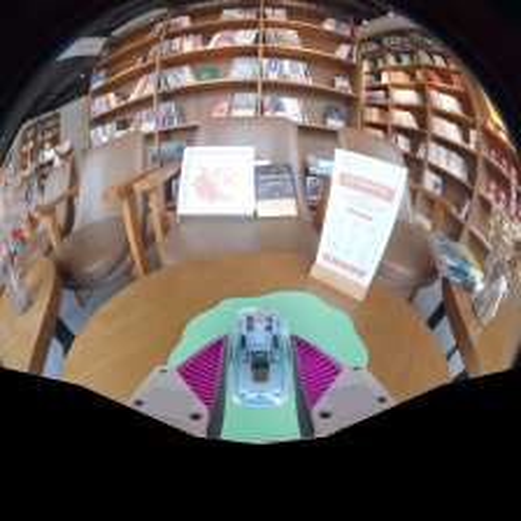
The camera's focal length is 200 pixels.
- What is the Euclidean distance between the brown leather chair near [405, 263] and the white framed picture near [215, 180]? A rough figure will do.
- Around 76 cm
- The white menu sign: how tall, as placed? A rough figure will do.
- Around 21 cm
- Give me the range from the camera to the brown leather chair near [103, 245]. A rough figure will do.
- Around 59 cm
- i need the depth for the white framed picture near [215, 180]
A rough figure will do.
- Around 74 cm
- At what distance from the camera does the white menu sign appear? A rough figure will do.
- Around 24 cm
